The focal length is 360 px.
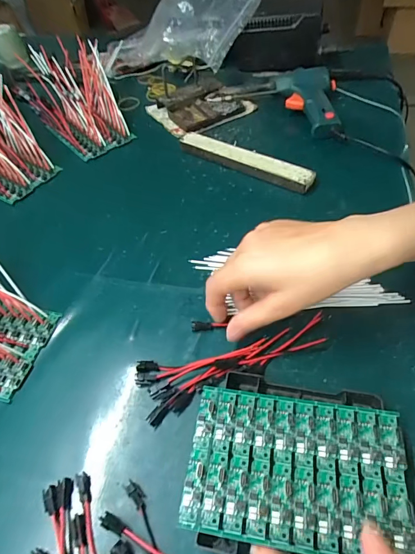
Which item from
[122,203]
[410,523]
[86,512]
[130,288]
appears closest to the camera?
[410,523]

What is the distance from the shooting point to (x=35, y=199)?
0.48 meters

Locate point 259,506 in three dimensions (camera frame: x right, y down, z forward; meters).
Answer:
(0.033, 0.144, 0.227)

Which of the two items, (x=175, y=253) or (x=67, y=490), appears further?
(x=175, y=253)

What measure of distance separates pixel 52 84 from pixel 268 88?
34.5 cm

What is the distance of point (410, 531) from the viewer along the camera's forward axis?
21.2 cm

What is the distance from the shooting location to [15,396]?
309 millimetres

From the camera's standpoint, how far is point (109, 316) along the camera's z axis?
0.36 metres

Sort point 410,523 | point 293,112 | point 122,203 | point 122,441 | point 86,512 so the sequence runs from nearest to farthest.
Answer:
point 410,523 < point 86,512 < point 122,441 < point 122,203 < point 293,112

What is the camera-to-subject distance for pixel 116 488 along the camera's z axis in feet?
0.85

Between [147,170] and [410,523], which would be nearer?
[410,523]

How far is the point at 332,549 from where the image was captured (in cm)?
21.1

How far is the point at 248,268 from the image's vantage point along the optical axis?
0.909 feet

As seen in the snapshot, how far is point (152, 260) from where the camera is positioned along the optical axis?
400 millimetres

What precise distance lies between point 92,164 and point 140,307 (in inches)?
10.69

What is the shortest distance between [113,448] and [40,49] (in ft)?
2.04

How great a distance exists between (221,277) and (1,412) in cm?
21.4

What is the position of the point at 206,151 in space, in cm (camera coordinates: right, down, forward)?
(-0.1, -17.6, 50.6)

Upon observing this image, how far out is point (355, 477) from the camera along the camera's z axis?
23.3 centimetres

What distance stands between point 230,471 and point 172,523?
54 millimetres

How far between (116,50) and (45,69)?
0.488 feet

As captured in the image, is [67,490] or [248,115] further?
[248,115]

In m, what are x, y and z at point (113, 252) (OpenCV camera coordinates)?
(-0.107, -0.028, 0.410)
